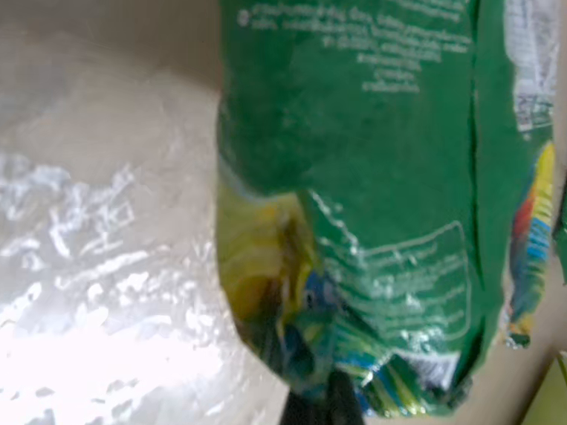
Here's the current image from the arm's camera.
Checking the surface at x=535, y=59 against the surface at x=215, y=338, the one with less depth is the surface at x=535, y=59.
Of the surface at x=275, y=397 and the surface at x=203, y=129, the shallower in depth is the surface at x=203, y=129.
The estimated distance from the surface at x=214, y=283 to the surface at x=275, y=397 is 54 millimetres.
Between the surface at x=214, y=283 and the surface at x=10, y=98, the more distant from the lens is the surface at x=214, y=283.
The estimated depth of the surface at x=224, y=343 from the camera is 165 millimetres.
